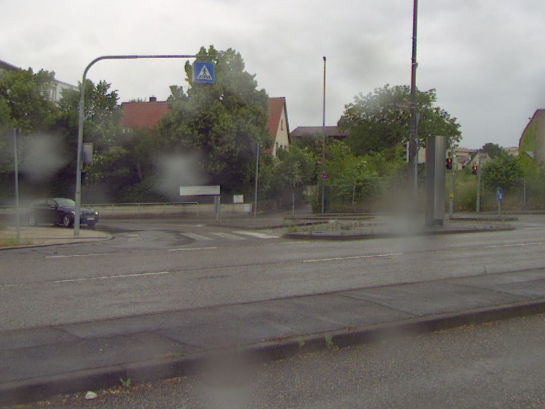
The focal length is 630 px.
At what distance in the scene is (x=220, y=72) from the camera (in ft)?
142

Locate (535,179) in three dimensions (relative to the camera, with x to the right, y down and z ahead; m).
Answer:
(16.63, -1.66, 44.44)

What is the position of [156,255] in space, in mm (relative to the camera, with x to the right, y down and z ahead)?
(-2188, 941, 11745)

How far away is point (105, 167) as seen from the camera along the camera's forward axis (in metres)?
46.1

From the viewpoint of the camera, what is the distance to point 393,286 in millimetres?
8111

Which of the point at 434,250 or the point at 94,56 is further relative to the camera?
the point at 94,56

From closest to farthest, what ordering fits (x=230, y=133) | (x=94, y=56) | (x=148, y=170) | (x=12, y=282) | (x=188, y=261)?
1. (x=12, y=282)
2. (x=188, y=261)
3. (x=94, y=56)
4. (x=230, y=133)
5. (x=148, y=170)

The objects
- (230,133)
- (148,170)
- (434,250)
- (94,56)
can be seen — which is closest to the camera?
(434,250)

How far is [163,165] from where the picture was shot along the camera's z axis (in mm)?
45867

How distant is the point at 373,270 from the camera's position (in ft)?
34.9

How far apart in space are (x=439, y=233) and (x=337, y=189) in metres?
26.2

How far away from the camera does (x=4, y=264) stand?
32.4 ft

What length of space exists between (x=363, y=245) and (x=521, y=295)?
686cm

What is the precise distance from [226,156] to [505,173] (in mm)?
17722

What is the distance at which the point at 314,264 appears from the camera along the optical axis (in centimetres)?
1112

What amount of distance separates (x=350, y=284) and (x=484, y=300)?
1489 millimetres

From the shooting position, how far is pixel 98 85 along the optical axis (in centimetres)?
6421

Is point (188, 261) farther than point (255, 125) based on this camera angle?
No

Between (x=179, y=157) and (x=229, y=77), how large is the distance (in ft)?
21.7

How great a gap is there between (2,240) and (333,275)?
28.8 feet

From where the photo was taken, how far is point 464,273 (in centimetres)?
955

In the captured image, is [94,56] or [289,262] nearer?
[289,262]

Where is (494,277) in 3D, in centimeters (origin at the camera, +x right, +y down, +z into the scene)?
(289, 92, 915)
